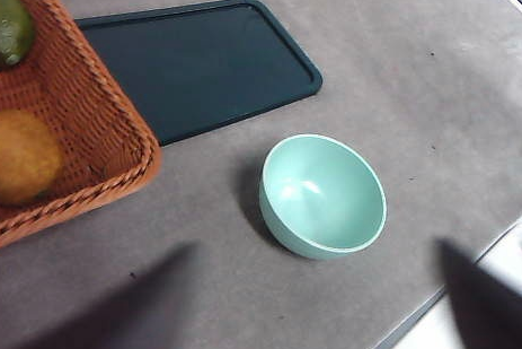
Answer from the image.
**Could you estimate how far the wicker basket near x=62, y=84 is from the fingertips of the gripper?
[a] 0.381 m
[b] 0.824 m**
[a]

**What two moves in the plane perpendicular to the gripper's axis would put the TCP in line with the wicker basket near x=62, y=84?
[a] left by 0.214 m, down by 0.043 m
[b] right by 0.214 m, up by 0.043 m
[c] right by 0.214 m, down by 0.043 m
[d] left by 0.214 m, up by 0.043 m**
[a]

